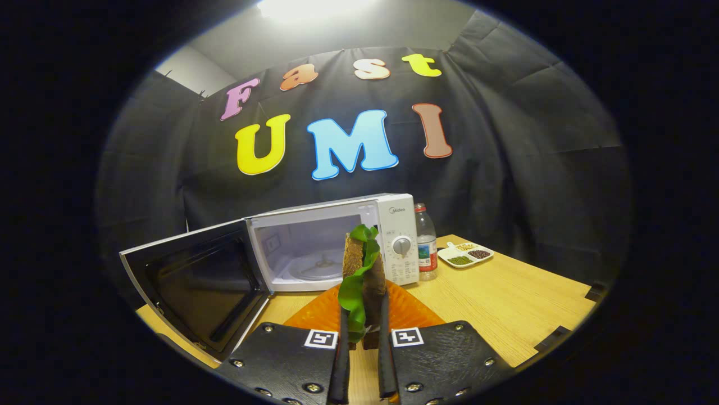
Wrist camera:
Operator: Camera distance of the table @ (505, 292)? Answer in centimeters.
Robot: It's 27.4 cm away.
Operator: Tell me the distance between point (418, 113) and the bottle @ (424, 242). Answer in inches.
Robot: Roughly 25.1 in.
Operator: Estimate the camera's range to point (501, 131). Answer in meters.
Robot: Roughly 0.569 m from the viewpoint.
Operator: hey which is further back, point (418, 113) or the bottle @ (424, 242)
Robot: I think point (418, 113).
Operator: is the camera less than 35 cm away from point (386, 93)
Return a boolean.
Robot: False
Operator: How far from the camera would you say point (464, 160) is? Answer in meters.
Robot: I'd estimate 0.701 m.
